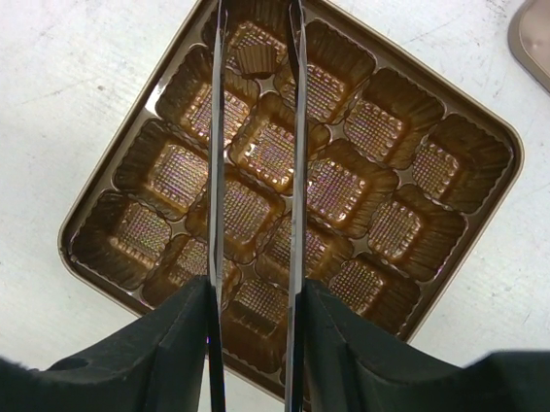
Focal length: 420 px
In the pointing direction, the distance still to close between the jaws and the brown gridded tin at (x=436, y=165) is 11 centimeters.
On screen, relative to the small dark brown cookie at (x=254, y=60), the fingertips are lower.
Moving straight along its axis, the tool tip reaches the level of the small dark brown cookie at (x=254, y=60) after 14 centimeters.
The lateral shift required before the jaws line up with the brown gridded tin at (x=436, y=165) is 11 centimeters right.
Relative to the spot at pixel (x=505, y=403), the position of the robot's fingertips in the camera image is higher.
